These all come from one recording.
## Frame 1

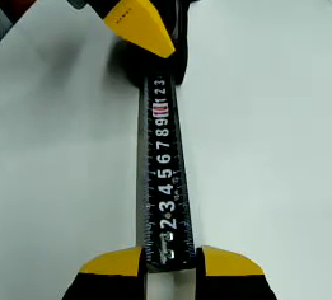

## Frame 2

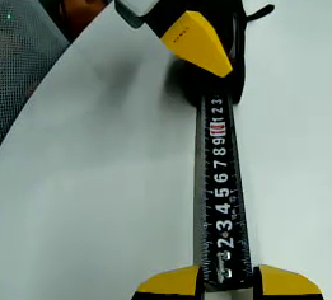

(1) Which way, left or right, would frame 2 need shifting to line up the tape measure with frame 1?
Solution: left
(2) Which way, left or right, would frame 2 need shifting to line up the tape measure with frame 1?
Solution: left
